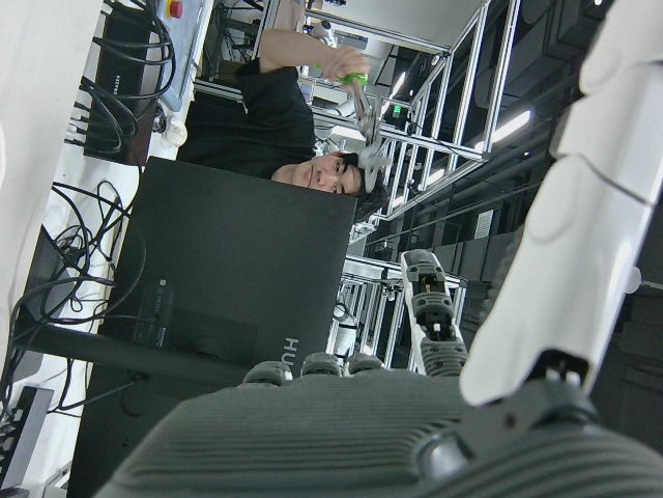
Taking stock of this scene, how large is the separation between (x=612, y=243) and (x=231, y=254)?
25.04 inches

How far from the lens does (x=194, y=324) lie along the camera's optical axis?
674 millimetres

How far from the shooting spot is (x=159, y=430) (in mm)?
79

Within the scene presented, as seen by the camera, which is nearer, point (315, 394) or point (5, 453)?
point (315, 394)

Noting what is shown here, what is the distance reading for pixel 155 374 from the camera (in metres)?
0.59

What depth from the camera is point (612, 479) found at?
0.204ft

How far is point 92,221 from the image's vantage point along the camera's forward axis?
78.9cm

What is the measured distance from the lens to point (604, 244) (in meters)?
0.07

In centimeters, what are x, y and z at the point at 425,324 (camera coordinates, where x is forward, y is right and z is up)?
(19.0, 3.6, -2.8)

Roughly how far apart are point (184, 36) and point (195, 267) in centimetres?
55.6

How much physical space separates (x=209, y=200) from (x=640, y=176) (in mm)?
661

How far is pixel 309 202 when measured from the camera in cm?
69.0

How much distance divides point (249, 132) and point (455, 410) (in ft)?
4.38

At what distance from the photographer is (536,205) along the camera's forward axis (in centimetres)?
8.4

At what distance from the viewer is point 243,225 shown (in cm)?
68.7

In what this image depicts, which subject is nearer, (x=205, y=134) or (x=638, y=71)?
(x=638, y=71)

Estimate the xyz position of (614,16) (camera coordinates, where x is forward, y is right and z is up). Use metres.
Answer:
(0.083, 0.049, 0.041)

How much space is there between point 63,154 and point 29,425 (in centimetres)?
39.9

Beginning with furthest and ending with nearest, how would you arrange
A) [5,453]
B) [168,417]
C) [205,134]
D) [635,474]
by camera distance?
[205,134], [5,453], [168,417], [635,474]

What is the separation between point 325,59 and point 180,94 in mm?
359

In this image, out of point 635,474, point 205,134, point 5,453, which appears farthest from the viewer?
point 205,134

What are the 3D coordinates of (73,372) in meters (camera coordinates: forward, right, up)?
(0.861, -0.467, -0.216)

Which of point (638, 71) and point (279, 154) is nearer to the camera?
point (638, 71)
